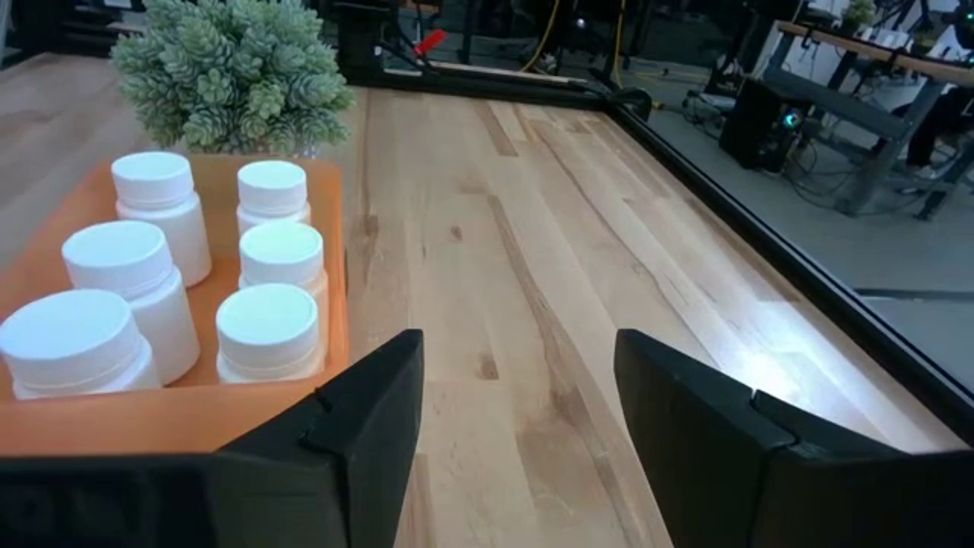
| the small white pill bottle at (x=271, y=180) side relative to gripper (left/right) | left |
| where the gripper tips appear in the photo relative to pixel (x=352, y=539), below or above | above |
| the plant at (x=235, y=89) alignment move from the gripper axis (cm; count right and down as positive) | (-16.9, -5.5) |
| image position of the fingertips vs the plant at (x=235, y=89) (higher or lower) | lower |
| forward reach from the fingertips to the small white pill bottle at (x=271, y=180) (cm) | 14.1 |
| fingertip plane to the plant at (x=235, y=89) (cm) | 23.8 |
